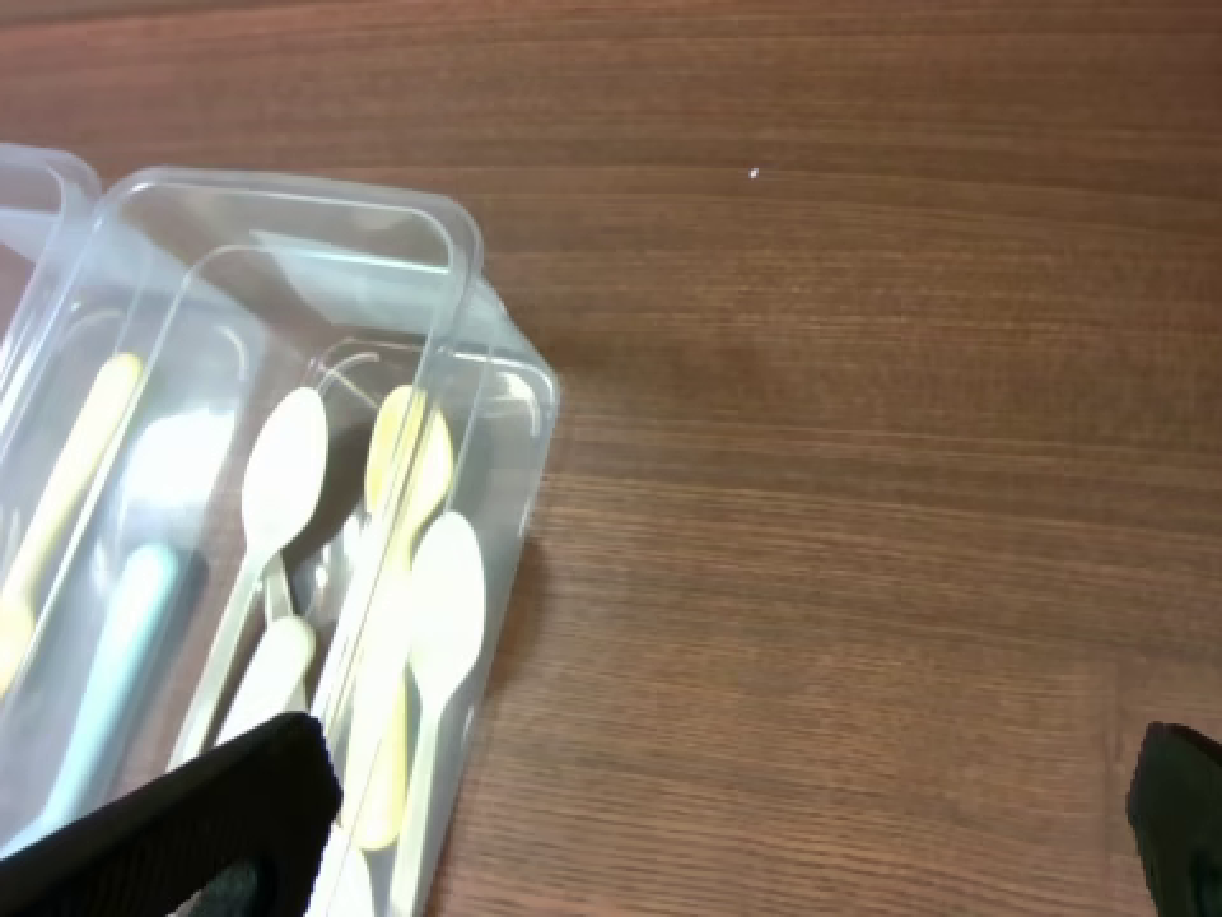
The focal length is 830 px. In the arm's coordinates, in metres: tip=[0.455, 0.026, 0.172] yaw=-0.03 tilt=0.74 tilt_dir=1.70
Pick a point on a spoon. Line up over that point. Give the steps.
Spoon: at (294, 436)
Where the gripper would land: (807, 726)
Offset right in the picture ≈ -0.188 m
Offset up in the picture ≈ 0.099 m
Picture right, in the arm's axes = (cos(yaw), sin(yaw)) = (cos(-0.03), sin(-0.03)) = (1.000, -0.030)
Picture up, in the arm's axes = (-sin(yaw), cos(yaw)) = (0.030, 1.000)
Move = offset right × picture right + offset up × picture up = -0.188 × (1.000, -0.030) + 0.099 × (0.030, 1.000) = (-0.185, 0.105) m
New position = tip + move = (0.455, 0.026) + (-0.185, 0.105) = (0.270, 0.131) m
Length of the move = √((-0.185)² + 0.105²) = 0.213 m
Lined up to begin with (within 0.02 m)? 0.213 ≥ 0.02, so no
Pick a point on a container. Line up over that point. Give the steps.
Container: at (271, 284)
Where the gripper would land: (807, 726)
Offset right in the picture ≈ -0.190 m
Offset up in the picture ≈ 0.149 m
Picture right, in the arm's axes = (cos(yaw), sin(yaw)) = (cos(-0.03), sin(-0.03)) = (1.000, -0.030)
Picture up, in the arm's axes = (-sin(yaw), cos(yaw)) = (0.030, 1.000)
Move = offset right × picture right + offset up × picture up = -0.190 × (1.000, -0.030) + 0.149 × (0.030, 1.000) = (-0.186, 0.155) m
New position = tip + move = (0.455, 0.026) + (-0.186, 0.155) = (0.269, 0.181) m
Length of the move = √((-0.186)² + 0.155²) = 0.242 m
Lined up to begin with (within 0.02 m)? 0.242 ≥ 0.02, so no
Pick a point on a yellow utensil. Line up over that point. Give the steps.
Yellow utensil: at (11, 627)
Where the gripper would land: (807, 726)
Offset right in the picture ≈ -0.308 m
Offset up in the picture ≈ 0.031 m
Picture right, in the arm's axes = (cos(yaw), sin(yaw)) = (cos(-0.03), sin(-0.03)) = (1.000, -0.030)
Picture up, in the arm's axes = (-sin(yaw), cos(yaw)) = (0.030, 1.000)
Move = offset right × picture right + offset up × picture up = -0.308 × (1.000, -0.030) + 0.031 × (0.030, 1.000) = (-0.307, 0.040) m
New position = tip + move = (0.455, 0.026) + (-0.307, 0.040) = (0.148, 0.066) m
Length of the move = √((-0.307)² + 0.040²) = 0.310 m
Lined up to begin with (within 0.02 m)? 0.310 ≥ 0.02, so no
